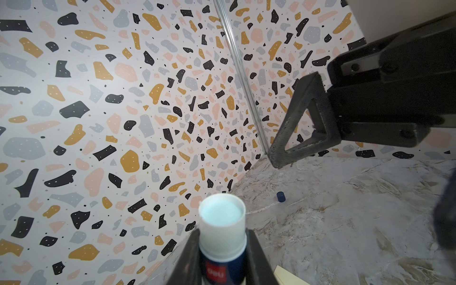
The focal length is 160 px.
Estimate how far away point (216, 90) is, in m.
0.727
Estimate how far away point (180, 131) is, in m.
0.619
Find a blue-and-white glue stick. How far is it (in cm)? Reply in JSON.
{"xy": [222, 208], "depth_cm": 7.8}
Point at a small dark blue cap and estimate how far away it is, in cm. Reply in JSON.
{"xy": [281, 196], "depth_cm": 55.5}
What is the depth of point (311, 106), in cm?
13.9
